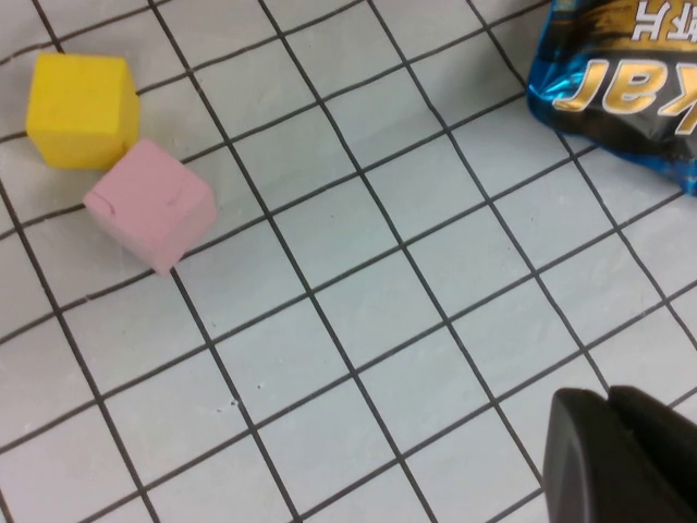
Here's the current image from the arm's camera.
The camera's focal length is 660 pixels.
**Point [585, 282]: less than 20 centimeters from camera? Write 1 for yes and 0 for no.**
0

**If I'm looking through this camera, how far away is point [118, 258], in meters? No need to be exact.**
0.28 meters, roughly.

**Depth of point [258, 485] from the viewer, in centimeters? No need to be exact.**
27 centimeters, roughly.

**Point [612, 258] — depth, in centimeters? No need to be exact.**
Close to 31 centimeters.

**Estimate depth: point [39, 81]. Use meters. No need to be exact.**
That's 0.26 meters.

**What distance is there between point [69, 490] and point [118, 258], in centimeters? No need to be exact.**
Approximately 9 centimeters.

